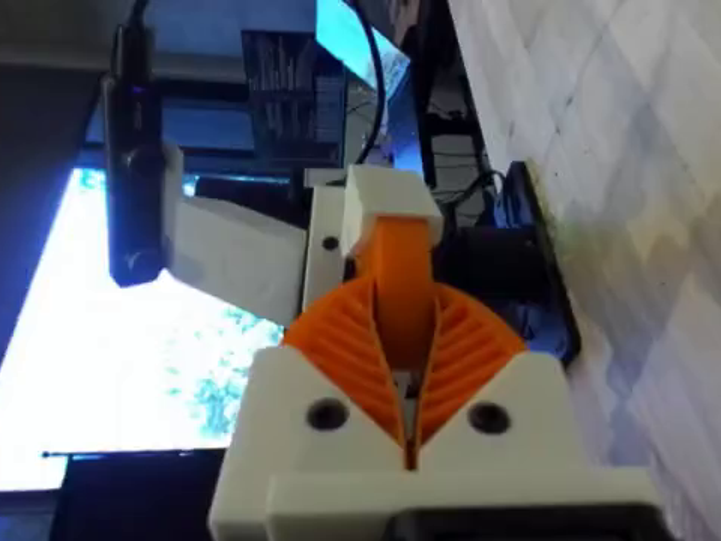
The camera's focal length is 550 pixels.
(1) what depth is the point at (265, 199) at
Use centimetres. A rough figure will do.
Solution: Approximately 36 cm.
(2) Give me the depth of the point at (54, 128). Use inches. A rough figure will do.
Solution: Approximately 126 in.
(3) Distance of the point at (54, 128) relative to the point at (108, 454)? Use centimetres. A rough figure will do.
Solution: Approximately 214 cm.
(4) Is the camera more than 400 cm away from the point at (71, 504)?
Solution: No.
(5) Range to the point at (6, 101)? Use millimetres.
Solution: Approximately 3232 mm.
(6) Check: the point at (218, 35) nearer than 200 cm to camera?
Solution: No.
